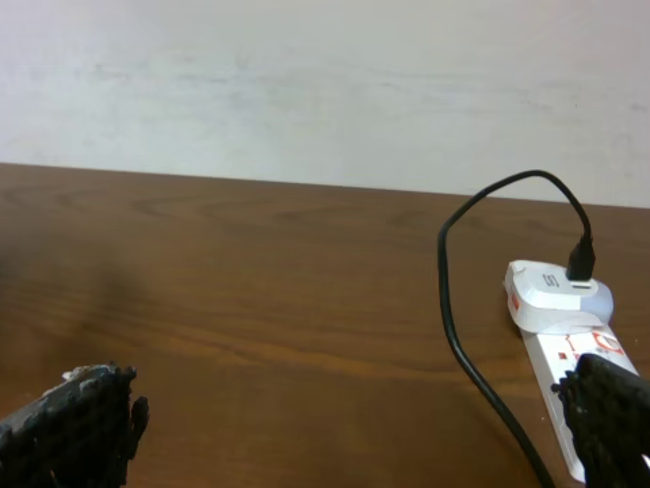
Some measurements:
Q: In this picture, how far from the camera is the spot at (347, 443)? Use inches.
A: 11.0 inches.
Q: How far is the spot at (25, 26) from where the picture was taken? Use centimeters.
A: 59.7 centimeters.
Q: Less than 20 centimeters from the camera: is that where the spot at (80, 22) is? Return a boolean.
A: False
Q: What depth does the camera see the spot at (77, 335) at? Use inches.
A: 14.6 inches.
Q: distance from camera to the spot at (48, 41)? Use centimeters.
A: 60.3 centimeters.
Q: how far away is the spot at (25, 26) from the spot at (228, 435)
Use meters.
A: 0.622 meters.
